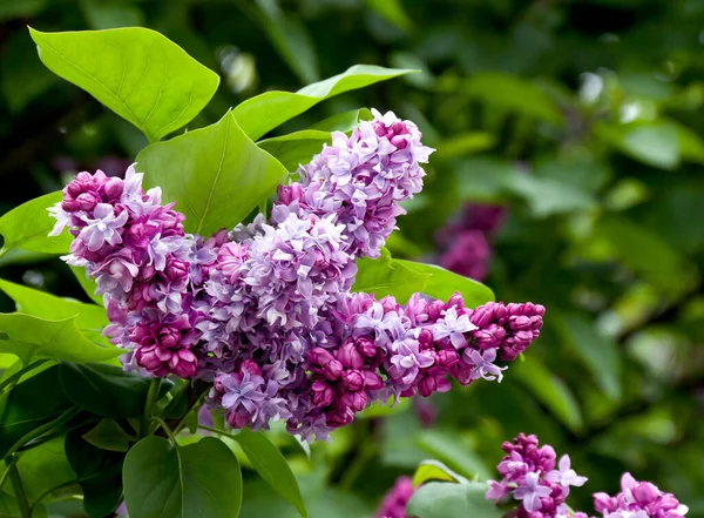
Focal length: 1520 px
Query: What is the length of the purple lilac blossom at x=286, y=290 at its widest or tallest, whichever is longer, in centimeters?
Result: 17.4 cm
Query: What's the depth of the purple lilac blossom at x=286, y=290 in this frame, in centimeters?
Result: 53.7 cm
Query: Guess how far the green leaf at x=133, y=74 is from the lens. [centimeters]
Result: 60.8 cm
